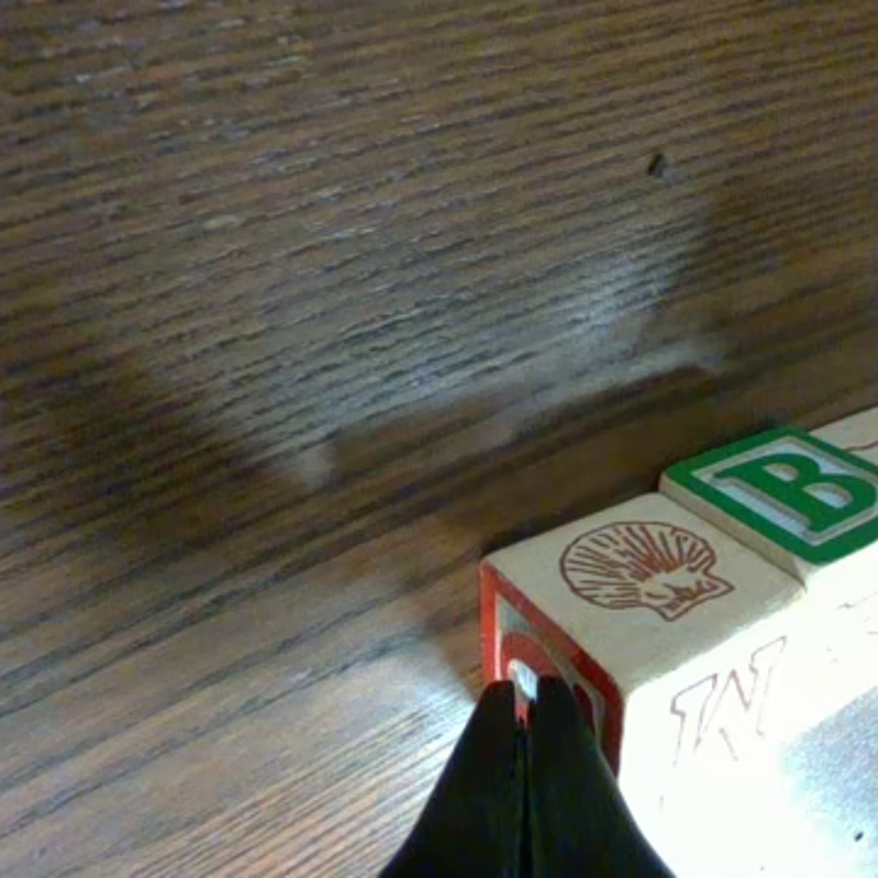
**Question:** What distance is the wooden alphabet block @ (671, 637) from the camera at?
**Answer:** about 9.1 cm

